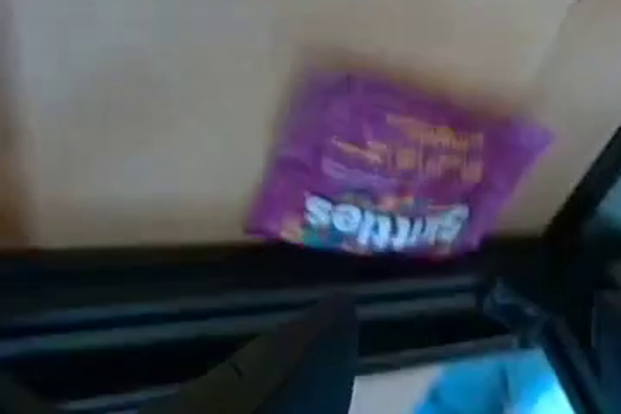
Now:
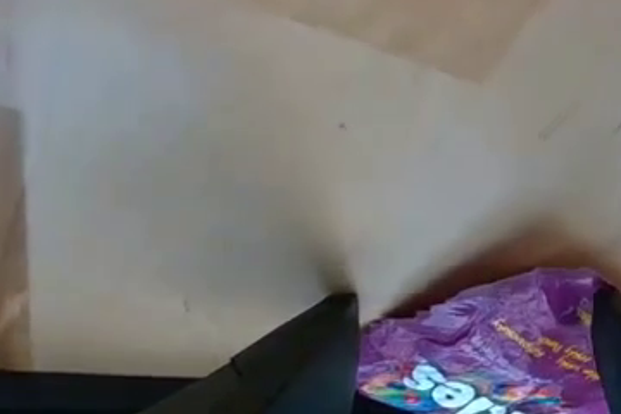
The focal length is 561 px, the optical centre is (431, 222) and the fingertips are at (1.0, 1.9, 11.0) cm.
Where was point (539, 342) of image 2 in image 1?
[372, 148]
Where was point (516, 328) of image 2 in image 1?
[349, 140]
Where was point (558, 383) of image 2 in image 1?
[413, 180]
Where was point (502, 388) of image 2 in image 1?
[376, 198]
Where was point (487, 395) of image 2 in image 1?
[369, 209]
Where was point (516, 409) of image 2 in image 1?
[397, 216]
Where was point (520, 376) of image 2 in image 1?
[380, 182]
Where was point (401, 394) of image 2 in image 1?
[311, 232]
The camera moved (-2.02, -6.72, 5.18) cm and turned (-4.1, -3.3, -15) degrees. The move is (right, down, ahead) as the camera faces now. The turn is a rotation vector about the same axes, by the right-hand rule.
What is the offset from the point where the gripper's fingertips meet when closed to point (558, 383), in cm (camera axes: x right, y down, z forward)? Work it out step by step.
Match in image 1: (413, 180)
Lens distortion: small
Corrected for the turn = (413, 180) rotated by (4.1, 3.3, 15) degrees = (462, 141)
Shift in y = 141 − 383 = -242 px
Pixels from centre = 141 − 222 = -81 px
Depth = (focal length × move down − pixels from centre × move ahead) / shift = (561 × (-6.72) − (-81) × 5.18) / (-242) = (-3769.92 − (-419.58)) / (-242) = -3350.34 / (-242) = 13.8 cm
Right of the camera = (x − centre x) × depth / focal length = (558 − 431) × 13.8 / 561 = 3.1 cm
Down from the camera = (y − centre y) × depth / focal length = (383 − 222) × 13.8 / 561 = 4.0 cm
Offset = (right, down, depth) − fingertips = (3.1, 4.0, 13.8) − (1.0, 1.9, 11.0) = (2.1, 2.1, 2.8) cm
Would the fingertips close on that exact spot? no
